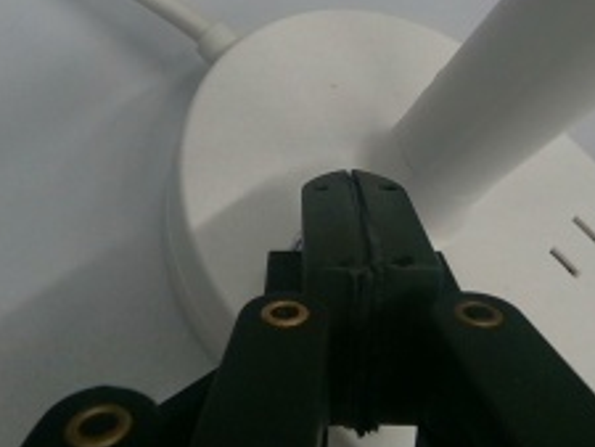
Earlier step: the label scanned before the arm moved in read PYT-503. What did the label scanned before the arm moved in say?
The scanned label said PYT-503.
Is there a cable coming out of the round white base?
Yes, there is.
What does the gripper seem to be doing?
The gripper seems to be reaching toward the base of a white object, perhaps to press or touch something on it.
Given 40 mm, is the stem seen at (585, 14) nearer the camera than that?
No.
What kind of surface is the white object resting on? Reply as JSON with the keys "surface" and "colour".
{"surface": "plain, smooth surface", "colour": "light grey"}
